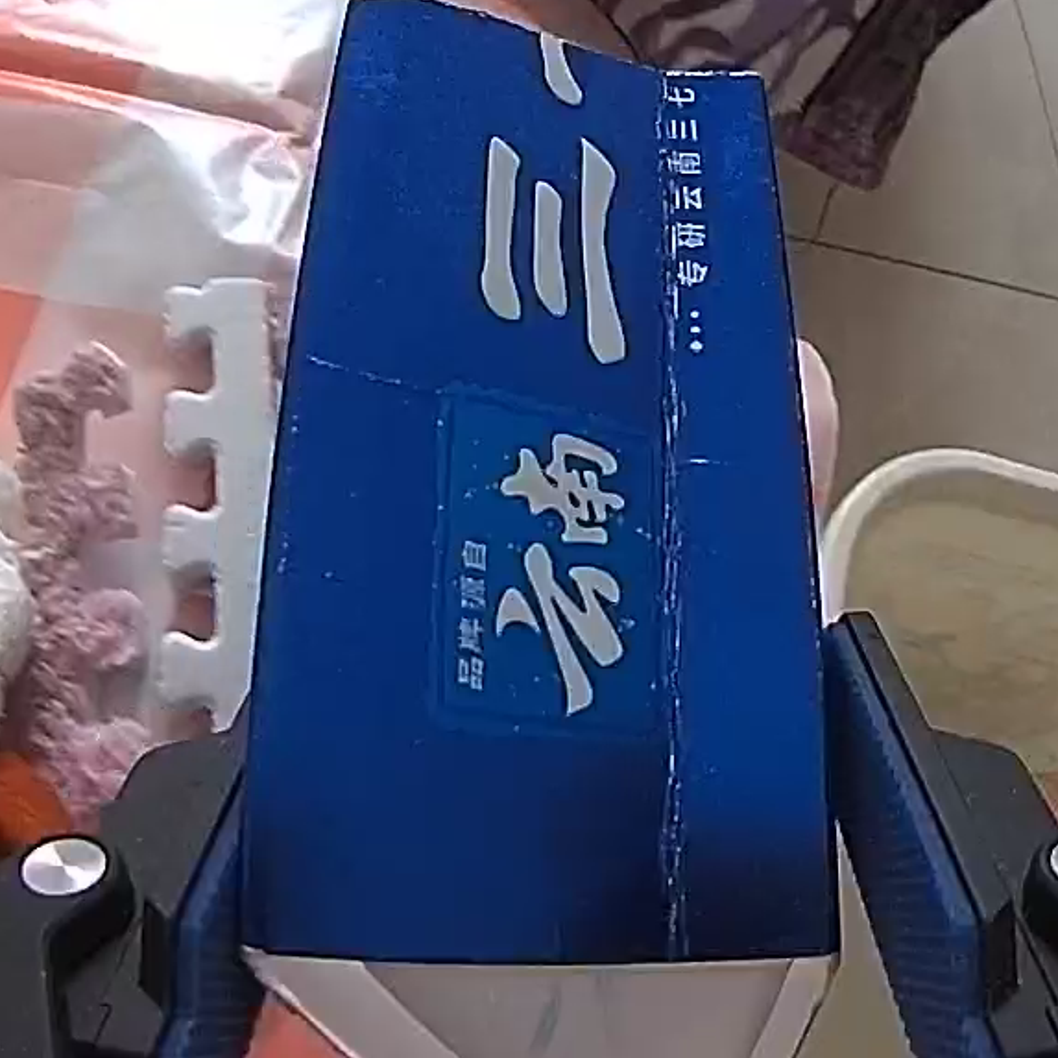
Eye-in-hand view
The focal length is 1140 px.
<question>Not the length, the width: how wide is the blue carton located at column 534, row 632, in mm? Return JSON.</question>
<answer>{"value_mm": 52}</answer>
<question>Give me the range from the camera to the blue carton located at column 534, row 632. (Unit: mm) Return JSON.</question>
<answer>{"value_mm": 100}</answer>
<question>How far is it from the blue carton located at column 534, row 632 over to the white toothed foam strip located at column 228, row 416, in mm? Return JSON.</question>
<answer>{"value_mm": 156}</answer>
